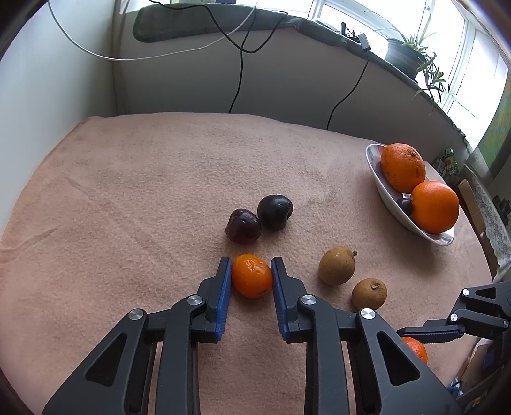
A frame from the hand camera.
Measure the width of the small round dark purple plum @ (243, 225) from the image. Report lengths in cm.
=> It's about 2.4 centimeters across.
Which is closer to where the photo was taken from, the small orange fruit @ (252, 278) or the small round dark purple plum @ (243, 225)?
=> Looks like the small orange fruit.
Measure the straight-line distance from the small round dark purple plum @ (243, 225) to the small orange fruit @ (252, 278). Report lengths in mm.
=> It's about 37 millimeters.
